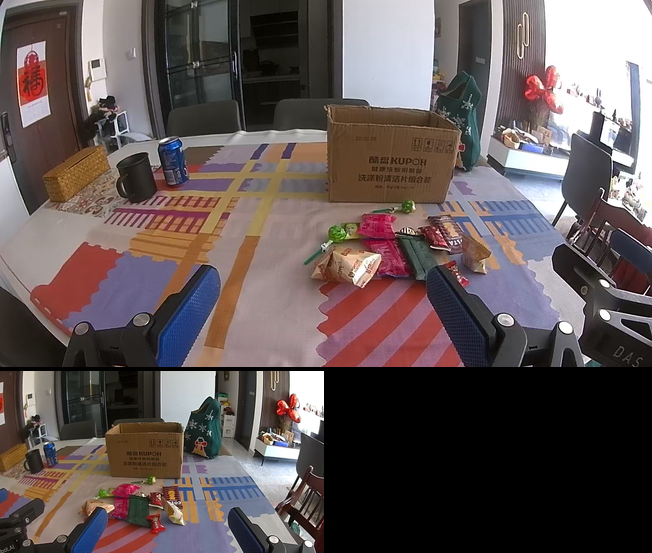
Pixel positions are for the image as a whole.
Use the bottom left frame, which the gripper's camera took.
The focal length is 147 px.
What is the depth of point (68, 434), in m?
1.01
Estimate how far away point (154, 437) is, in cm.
39.9
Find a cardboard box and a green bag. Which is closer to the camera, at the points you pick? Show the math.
Cardboard box: at (145, 452), depth: about 42.3 cm
Green bag: at (205, 433), depth: about 56.6 cm
Compare the depths: 42.3 < 56.6
Closer to the camera: cardboard box
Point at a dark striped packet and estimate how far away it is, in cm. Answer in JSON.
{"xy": [171, 494], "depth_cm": 38.0}
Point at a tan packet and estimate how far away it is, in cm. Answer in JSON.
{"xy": [174, 511], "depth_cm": 26.6}
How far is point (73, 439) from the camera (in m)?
1.02
